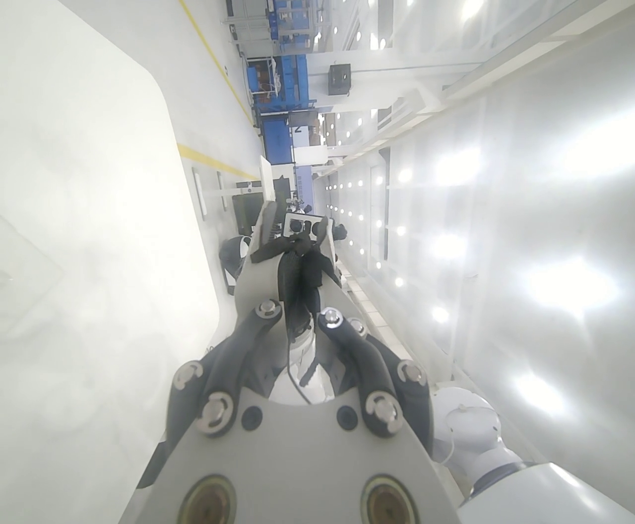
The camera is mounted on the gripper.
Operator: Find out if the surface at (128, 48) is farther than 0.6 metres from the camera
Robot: yes
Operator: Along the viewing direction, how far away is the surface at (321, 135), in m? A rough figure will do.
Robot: It's roughly 6.5 metres from the lens.
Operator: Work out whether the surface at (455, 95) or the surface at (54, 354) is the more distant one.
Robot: I'd go with the surface at (455, 95).
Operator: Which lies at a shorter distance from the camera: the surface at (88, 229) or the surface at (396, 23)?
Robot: The surface at (88, 229), by the look of it.
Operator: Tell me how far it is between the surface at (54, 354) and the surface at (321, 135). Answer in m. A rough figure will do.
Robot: 7.4 metres
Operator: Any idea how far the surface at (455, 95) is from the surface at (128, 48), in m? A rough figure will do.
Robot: Close to 6.3 metres.
